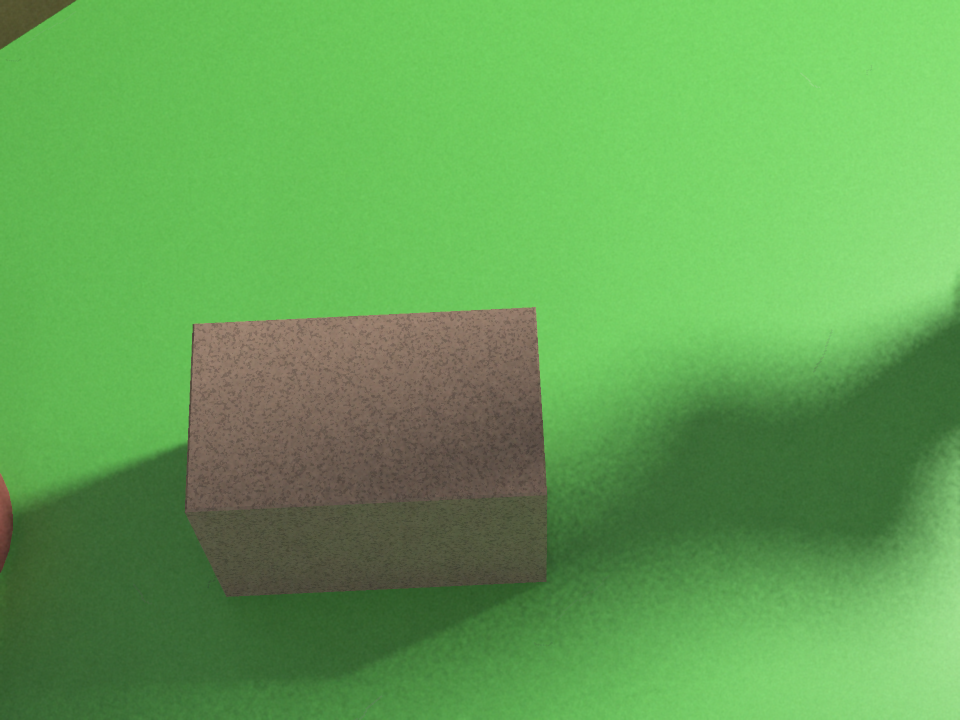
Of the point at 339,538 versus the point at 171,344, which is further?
the point at 171,344

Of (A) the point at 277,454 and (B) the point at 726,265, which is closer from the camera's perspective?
(A) the point at 277,454

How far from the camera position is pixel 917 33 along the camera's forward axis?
0.74 meters

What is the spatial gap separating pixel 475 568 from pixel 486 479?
67 millimetres

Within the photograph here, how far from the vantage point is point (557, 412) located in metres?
0.67

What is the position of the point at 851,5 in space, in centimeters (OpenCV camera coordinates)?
(16.1, -15.4, 74.9)

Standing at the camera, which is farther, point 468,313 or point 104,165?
point 104,165

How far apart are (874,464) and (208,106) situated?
314 mm

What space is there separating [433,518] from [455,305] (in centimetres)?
13.6

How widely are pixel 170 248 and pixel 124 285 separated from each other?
0.02 m

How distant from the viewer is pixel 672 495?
648 millimetres

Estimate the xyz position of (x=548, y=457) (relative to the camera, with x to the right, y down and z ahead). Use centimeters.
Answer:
(2.6, 3.7, 65.7)

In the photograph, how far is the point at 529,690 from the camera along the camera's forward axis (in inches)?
24.25

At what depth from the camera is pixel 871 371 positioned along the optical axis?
669 millimetres

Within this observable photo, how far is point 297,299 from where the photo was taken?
2.268 feet

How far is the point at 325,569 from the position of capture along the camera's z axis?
24.13 inches

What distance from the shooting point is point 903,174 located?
709 mm

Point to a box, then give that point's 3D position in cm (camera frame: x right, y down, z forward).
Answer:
(368,452), at (-3.7, 3.0, 56.7)
